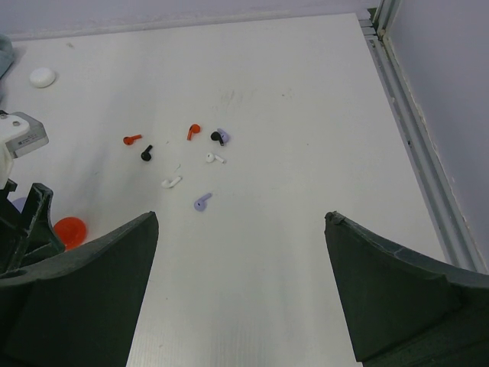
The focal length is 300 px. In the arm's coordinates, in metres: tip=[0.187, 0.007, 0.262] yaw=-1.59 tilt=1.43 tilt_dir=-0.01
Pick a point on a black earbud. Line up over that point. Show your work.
Black earbud: pixel (145, 156)
Spot straight below the gripper: (259, 303)
Offset right in the picture ~ -0.181 m
Offset up in the picture ~ 0.228 m
Picture right, in the arm's axes = (cos(yaw), sin(yaw)) = (cos(-1.59), sin(-1.59)) = (-0.019, -1.000)
Picture up, in the arm's axes = (-sin(yaw), cos(yaw)) = (1.000, -0.019)
Move = offset right * picture right + offset up * picture up = -0.181 * (-0.019, -1.000) + 0.228 * (1.000, -0.019) = (0.231, 0.177) m
Goal = tip + move = (0.187, 0.007) + (0.231, 0.177) = (0.418, 0.184) m
Distance to move = sqrt(0.231**2 + 0.177**2) = 0.291 m
Already lined up (within 0.02 m)? 0.291 >= 0.02, so no
